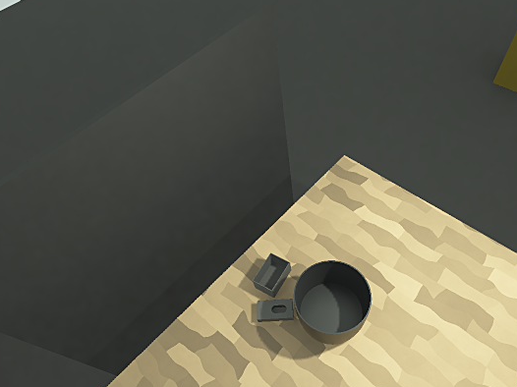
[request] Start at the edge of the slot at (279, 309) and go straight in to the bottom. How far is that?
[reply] about 18 mm
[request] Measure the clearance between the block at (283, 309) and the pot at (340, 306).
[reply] about 14 mm
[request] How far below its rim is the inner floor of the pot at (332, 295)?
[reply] about 129 mm
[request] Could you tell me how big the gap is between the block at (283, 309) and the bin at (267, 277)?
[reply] about 13 mm
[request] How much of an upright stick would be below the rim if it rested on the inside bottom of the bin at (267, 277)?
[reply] about 54 mm
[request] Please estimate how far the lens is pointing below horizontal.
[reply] about 53°
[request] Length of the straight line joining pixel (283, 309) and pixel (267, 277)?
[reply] about 113 mm
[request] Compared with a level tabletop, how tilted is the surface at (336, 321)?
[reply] about 0°
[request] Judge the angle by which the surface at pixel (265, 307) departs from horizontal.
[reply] about 1°
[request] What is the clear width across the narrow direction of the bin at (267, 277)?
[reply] about 63 mm
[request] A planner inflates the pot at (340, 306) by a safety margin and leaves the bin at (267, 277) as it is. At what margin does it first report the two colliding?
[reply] about 67 mm
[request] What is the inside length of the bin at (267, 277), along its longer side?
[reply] about 97 mm
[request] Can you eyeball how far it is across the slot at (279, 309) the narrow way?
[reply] about 23 mm
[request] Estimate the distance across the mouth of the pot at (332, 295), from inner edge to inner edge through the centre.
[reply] about 188 mm
